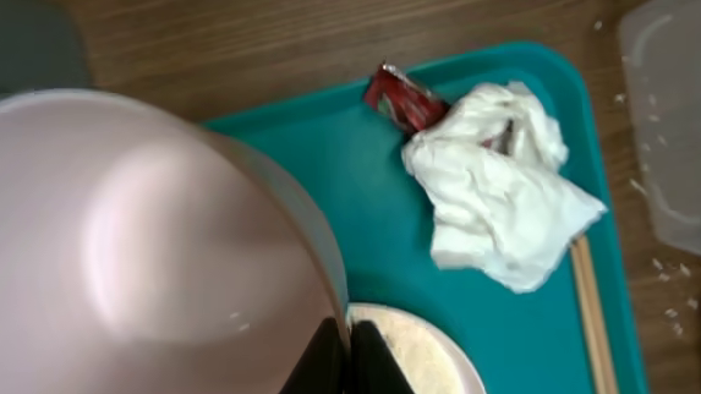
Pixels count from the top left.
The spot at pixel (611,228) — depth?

26.5 cm or so.

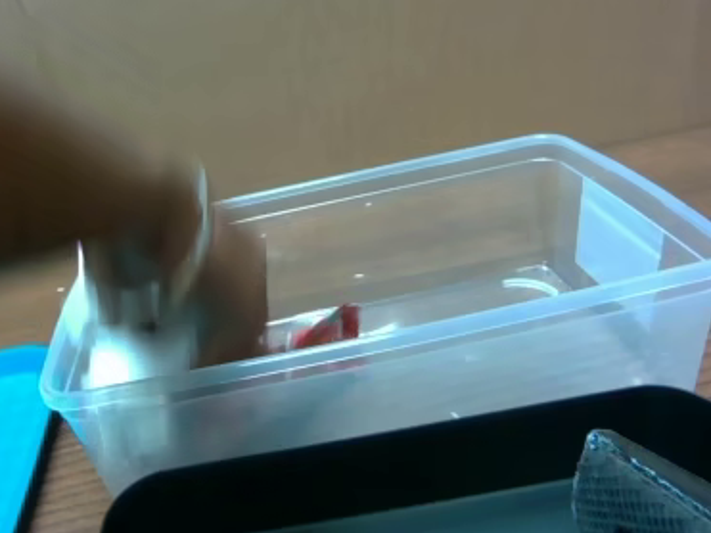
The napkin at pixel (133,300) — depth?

26.5 cm or so.

